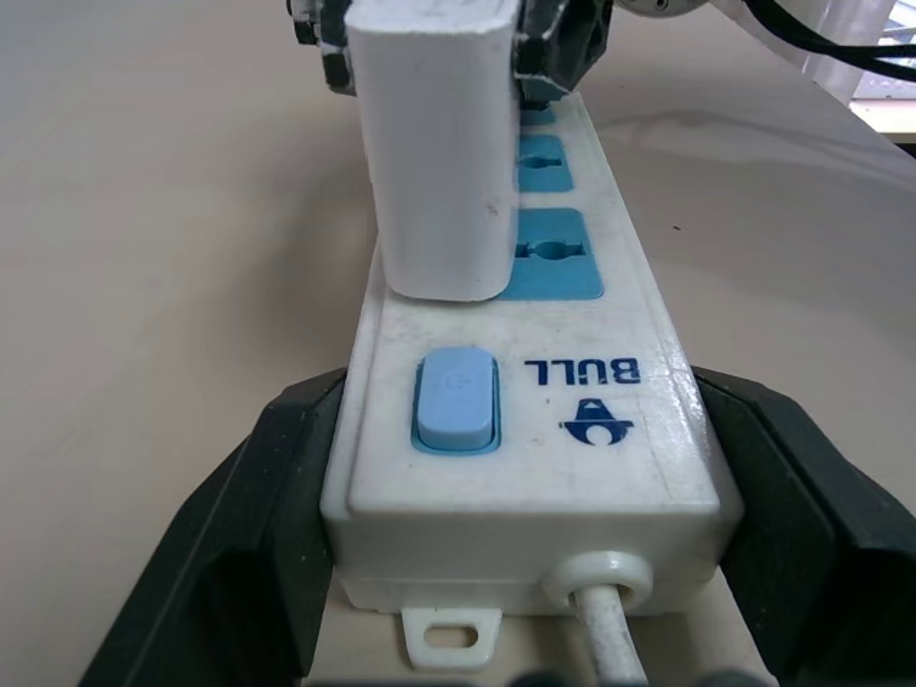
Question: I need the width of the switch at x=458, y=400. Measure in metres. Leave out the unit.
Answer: 0.012

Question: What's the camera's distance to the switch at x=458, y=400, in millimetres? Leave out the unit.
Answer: 83

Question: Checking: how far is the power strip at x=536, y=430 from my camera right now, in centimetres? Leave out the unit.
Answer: 8.2

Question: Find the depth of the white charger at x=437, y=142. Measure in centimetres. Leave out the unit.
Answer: 7.6

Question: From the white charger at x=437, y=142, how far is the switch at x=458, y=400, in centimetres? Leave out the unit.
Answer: 3.6

